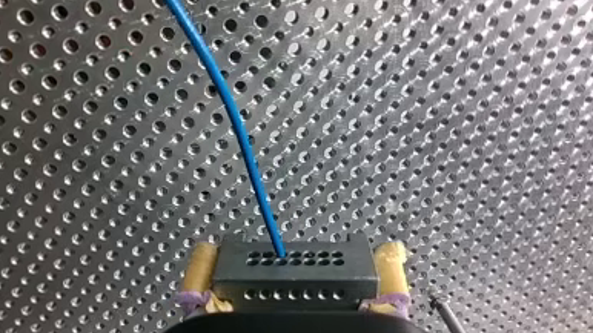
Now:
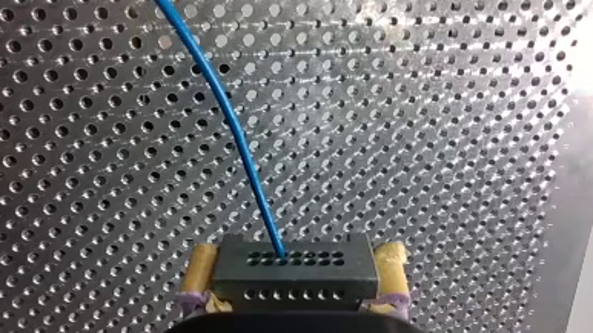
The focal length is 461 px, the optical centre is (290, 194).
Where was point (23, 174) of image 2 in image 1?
out of view
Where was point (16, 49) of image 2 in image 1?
out of view
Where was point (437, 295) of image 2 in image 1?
[569, 96]
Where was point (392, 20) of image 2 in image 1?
out of view
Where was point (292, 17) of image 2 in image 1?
out of view
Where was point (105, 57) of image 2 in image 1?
out of view
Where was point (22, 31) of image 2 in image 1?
out of view
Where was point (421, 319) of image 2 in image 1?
[547, 130]
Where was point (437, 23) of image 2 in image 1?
out of view
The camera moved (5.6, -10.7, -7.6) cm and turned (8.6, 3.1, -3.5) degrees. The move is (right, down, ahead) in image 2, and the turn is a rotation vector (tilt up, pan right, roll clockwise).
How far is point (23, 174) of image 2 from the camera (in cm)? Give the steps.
Same point in image 1: out of view, so can't triangulate
Depth ≈ 34.6 cm
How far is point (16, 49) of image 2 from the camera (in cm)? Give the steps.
Same point in image 1: out of view, so can't triangulate
Depth ≈ 31.6 cm
